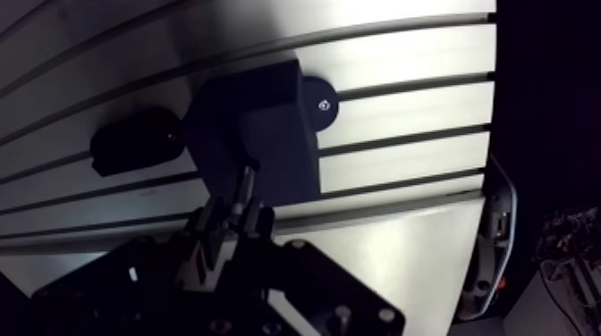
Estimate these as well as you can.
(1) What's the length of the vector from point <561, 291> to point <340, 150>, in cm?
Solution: 212.7 cm
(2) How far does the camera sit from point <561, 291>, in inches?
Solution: 60.5 in
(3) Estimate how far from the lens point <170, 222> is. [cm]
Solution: 35.4 cm
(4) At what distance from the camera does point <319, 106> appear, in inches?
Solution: 9.9 in
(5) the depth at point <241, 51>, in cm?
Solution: 24.2 cm
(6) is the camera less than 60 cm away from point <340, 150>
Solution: yes
